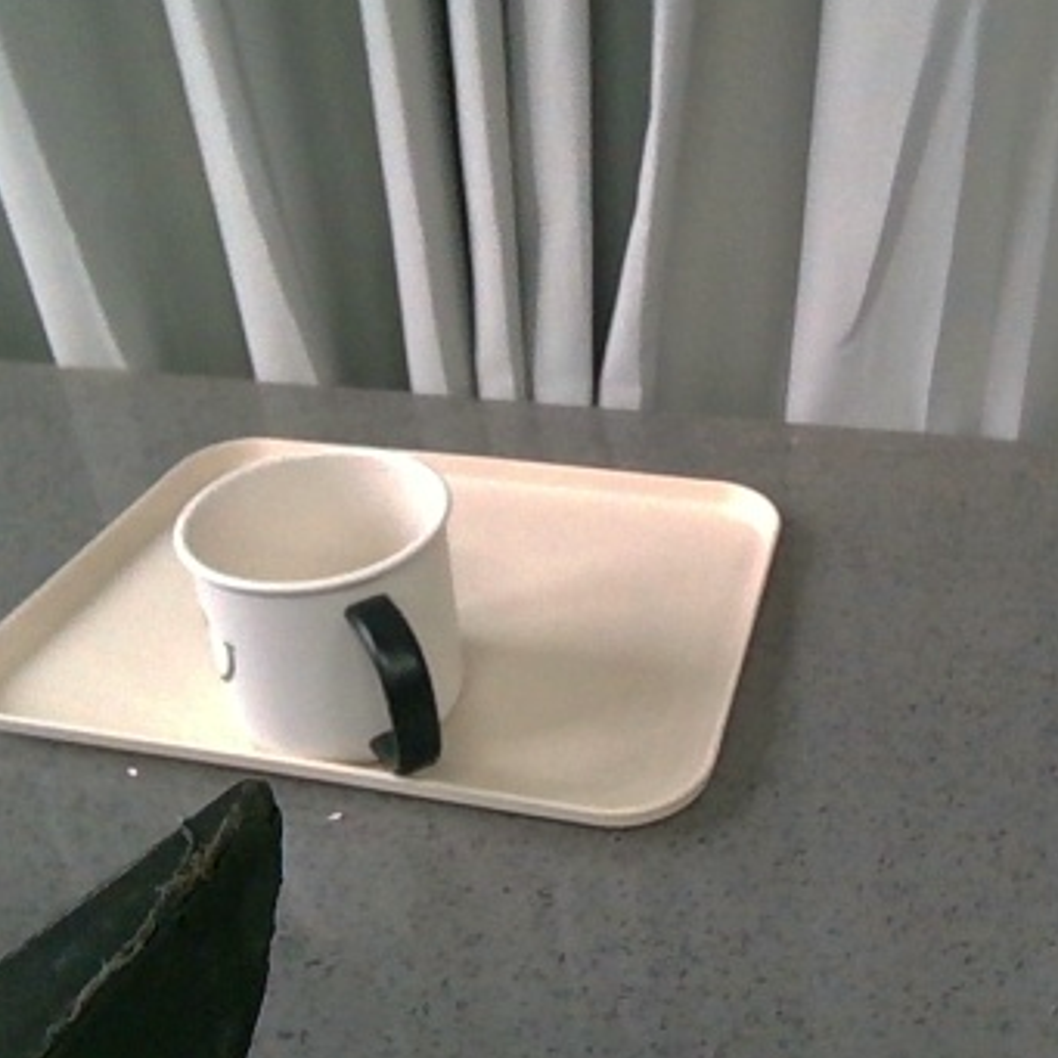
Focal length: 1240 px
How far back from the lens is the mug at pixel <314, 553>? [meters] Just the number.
0.483

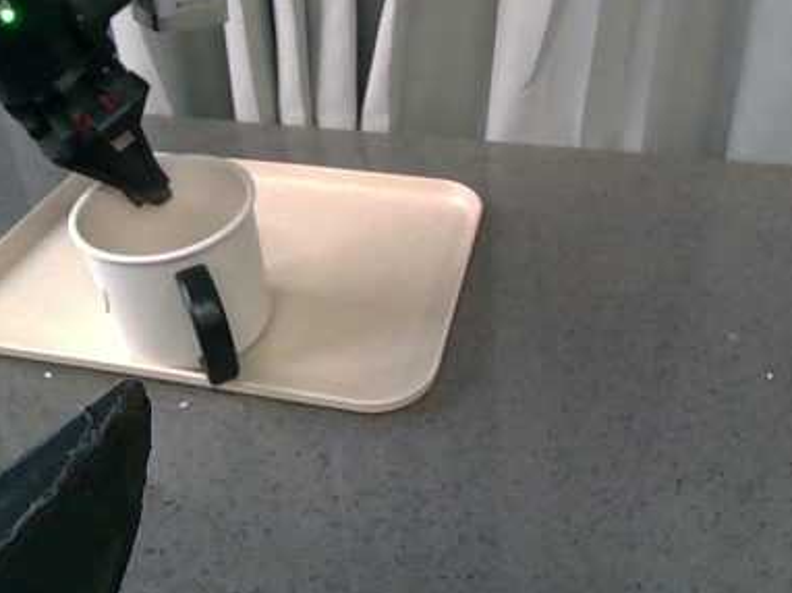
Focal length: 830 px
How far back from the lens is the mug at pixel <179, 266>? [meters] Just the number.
0.404

